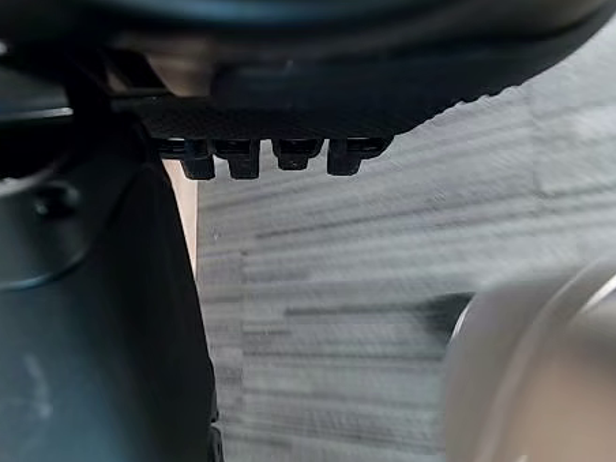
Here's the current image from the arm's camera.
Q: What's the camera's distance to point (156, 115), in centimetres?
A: I'd say 7.0 centimetres.
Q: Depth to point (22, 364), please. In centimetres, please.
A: Around 5.4 centimetres.
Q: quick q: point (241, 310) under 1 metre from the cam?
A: Yes.
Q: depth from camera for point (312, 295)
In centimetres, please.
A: I'd estimate 67.9 centimetres.
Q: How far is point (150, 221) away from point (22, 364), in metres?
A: That's roughly 0.027 metres.
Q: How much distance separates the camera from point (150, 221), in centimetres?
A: Its depth is about 6.6 centimetres.
